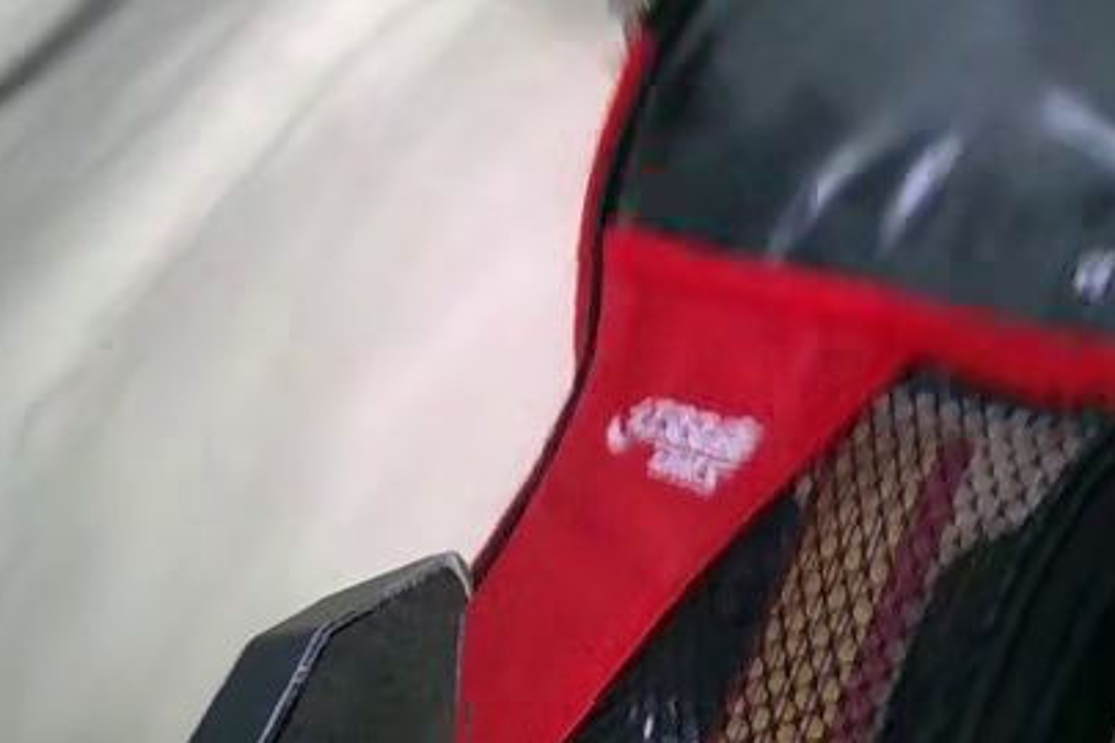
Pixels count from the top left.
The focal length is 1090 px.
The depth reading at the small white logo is 0.187 m.
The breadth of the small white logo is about 0.013 m.
